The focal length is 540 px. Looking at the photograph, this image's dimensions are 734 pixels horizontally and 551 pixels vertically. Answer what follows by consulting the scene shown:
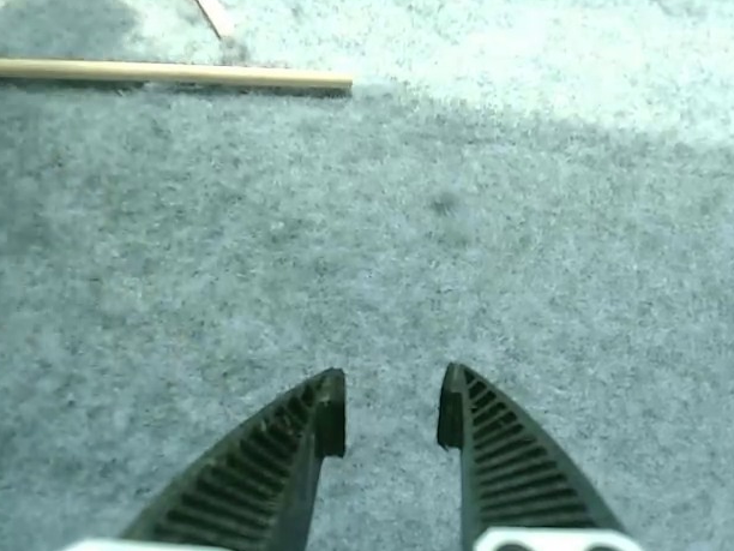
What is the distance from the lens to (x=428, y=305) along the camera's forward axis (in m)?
0.18

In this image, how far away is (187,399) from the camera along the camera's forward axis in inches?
6.23

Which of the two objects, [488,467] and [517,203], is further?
[517,203]

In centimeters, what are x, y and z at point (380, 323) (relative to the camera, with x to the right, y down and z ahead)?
(0.4, 1.6, 17.4)

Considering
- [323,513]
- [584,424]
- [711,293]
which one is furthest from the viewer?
[711,293]

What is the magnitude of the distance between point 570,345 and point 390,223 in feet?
0.24

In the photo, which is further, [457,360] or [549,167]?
[549,167]

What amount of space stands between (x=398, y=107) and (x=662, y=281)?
11.6cm

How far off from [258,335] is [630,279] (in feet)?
0.43

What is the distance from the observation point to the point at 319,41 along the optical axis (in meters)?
0.21

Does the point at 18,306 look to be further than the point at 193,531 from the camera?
Yes

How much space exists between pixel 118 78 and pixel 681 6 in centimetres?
24.3

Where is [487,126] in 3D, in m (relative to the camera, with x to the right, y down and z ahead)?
(0.046, -0.057, 0.206)

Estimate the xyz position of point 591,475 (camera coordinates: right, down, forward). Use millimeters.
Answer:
(71, 63, 168)

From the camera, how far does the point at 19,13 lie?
191 mm

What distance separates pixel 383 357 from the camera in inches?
6.72

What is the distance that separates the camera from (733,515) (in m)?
0.17

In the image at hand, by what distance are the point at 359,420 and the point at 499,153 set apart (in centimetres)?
11.1

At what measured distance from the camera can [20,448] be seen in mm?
148

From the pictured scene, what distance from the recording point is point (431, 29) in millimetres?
217

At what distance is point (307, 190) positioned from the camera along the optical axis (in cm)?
18.6

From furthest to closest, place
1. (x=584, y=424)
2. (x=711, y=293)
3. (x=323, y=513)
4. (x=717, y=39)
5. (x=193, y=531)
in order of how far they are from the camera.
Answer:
(x=717, y=39), (x=711, y=293), (x=584, y=424), (x=323, y=513), (x=193, y=531)

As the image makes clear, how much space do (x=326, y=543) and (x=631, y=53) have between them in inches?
8.86
